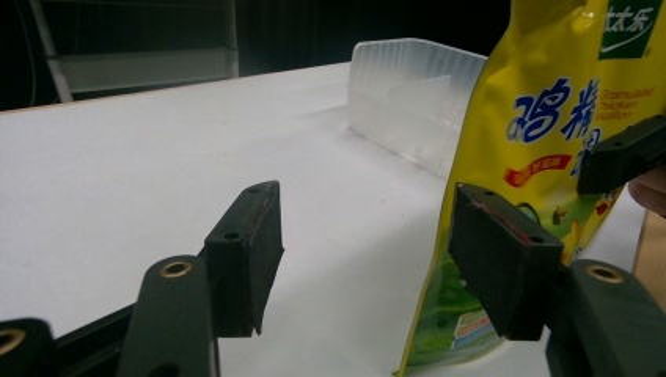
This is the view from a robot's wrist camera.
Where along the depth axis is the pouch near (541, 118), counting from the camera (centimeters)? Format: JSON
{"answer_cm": 12.4}
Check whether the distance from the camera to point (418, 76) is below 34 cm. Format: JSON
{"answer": false}
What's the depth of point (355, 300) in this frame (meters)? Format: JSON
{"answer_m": 0.204}
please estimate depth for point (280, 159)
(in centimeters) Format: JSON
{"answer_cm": 32.9}
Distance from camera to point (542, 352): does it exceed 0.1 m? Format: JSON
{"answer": true}
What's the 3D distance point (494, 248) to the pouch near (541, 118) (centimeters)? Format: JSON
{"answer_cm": 7.2}
